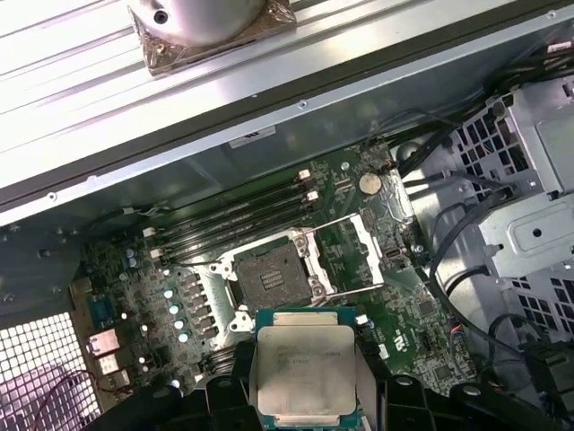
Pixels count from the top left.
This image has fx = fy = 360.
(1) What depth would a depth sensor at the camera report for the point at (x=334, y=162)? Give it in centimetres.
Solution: 33.1
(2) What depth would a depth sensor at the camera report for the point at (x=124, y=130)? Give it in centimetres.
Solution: 36.1
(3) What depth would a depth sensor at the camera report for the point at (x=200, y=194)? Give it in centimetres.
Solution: 32.4
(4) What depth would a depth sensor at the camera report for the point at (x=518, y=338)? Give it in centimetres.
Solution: 33.0
